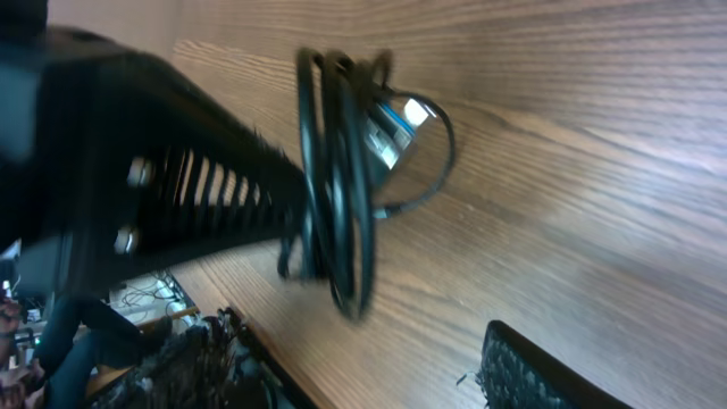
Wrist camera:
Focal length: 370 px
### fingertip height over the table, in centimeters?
22.1

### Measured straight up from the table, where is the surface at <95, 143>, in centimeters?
27.0

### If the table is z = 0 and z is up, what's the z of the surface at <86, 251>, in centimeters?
26.8

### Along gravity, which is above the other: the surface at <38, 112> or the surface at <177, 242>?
surface at <38, 112>

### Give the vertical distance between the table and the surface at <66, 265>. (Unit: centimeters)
27.1

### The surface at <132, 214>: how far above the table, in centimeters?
25.9

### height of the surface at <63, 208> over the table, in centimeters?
27.4

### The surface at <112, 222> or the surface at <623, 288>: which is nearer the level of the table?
surface at <623, 288>

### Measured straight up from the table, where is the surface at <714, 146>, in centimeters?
0.0

